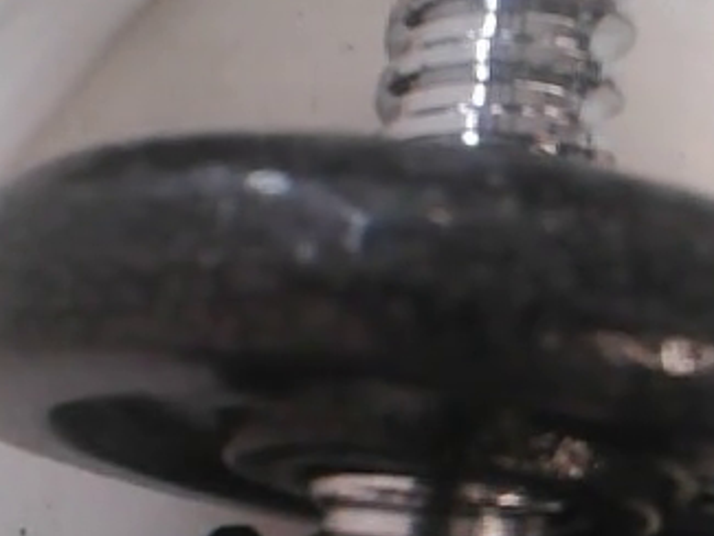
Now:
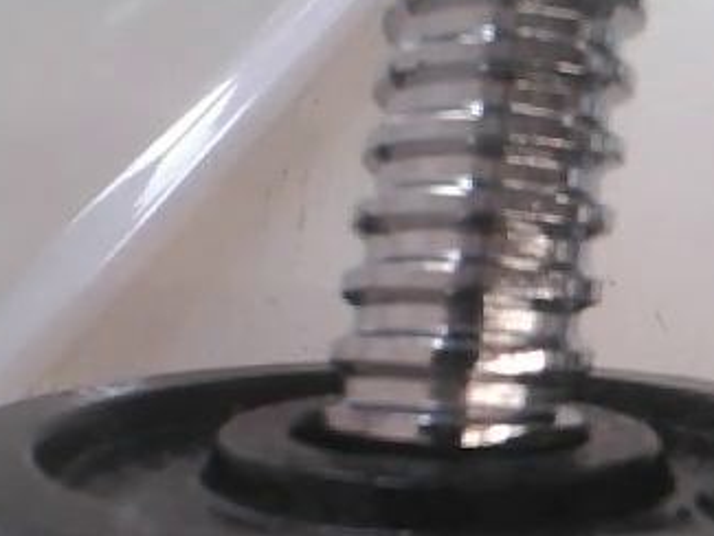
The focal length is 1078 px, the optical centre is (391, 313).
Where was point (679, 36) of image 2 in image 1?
out of view
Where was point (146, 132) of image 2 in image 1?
out of view
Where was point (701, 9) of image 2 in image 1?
out of view
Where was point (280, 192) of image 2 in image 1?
out of view
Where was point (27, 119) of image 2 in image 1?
out of view
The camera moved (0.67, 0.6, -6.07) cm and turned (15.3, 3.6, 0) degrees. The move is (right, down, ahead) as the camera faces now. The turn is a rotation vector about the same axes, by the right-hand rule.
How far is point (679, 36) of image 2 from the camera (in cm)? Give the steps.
Match in image 1: out of view, so can't triangulate
Estimated depth ≈ 26.2 cm
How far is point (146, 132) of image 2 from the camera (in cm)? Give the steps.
Match in image 1: out of view, so can't triangulate
Estimated depth ≈ 22.3 cm
